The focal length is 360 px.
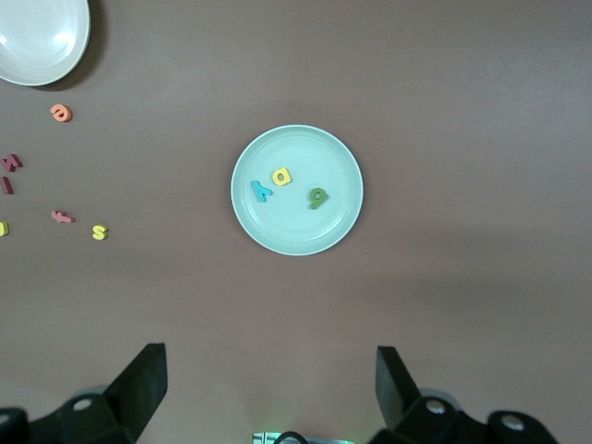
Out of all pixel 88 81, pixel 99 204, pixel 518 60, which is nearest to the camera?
pixel 518 60

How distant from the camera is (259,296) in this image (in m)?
0.609

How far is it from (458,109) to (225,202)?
0.380 m

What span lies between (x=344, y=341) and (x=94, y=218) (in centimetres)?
47.1

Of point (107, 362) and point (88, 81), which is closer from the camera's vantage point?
point (88, 81)

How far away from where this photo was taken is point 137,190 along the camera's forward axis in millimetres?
578

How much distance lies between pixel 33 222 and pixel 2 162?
10.6cm

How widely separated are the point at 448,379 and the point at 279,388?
299mm

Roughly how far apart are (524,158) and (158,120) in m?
0.558

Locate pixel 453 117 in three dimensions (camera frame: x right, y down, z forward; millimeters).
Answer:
(229, -156, 525)

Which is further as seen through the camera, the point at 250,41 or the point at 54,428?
the point at 250,41

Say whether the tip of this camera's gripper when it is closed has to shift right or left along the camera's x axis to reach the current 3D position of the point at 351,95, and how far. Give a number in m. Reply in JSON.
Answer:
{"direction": "right", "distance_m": 0.088}

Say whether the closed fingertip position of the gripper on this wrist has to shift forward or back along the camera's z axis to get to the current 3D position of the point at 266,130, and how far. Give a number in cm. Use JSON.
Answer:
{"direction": "forward", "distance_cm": 38.1}

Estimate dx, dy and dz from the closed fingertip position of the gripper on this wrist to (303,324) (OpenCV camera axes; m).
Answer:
(0.020, 0.113, 0.452)

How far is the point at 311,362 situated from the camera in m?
0.632

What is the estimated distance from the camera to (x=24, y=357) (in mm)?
664

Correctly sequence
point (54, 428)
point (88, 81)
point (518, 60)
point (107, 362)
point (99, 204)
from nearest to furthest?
point (54, 428)
point (518, 60)
point (88, 81)
point (99, 204)
point (107, 362)

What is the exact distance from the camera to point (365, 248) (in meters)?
0.578

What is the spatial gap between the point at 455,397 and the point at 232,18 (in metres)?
0.720

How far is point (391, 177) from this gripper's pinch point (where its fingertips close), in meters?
0.436

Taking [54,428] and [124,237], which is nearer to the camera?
[54,428]

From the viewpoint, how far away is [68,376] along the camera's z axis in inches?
26.36

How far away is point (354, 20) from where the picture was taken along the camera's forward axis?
502mm

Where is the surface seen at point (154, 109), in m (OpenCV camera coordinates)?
(-0.222, -0.175, 0.547)

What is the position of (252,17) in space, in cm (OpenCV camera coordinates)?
(-6.5, -29.6, 50.9)

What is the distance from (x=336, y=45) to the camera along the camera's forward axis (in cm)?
51.1

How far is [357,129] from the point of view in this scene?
1.759 feet
